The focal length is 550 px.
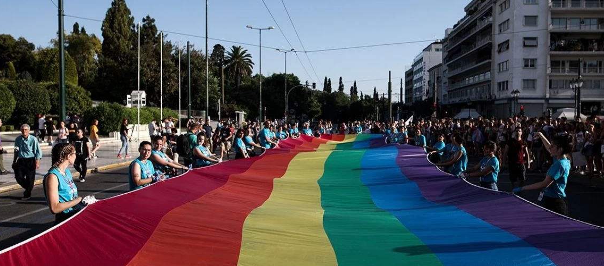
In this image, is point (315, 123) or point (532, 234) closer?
point (532, 234)

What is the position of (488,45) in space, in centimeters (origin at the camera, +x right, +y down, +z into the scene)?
(2479, -1158, 7239)

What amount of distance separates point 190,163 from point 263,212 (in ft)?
25.3

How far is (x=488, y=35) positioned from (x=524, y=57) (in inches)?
342

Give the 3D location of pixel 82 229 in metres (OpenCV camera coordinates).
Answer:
(-2.14, 0.94, 5.46)

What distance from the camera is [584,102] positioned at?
213ft

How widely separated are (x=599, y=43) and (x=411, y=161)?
2449 inches

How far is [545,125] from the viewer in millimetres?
21521

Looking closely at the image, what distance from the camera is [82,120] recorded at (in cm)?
3833

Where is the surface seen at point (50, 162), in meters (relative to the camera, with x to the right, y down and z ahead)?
(-10.15, 1.20, 22.63)

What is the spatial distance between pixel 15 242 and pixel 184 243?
4.81 m

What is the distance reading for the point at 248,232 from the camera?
588cm

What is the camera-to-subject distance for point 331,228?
6229mm

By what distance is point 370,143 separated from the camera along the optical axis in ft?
65.9

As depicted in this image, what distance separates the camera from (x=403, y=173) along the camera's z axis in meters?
11.0

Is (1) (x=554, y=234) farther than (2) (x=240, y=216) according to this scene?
No

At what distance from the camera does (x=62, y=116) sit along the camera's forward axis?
61.5 ft

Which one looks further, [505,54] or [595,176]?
[505,54]

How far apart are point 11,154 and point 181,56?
1824 inches

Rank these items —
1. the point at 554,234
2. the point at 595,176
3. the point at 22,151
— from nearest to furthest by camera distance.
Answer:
the point at 554,234 < the point at 22,151 < the point at 595,176

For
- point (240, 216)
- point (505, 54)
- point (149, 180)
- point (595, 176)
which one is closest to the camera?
point (240, 216)

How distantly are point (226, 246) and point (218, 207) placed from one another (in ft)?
6.40

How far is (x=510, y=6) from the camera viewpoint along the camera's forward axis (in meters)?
64.5
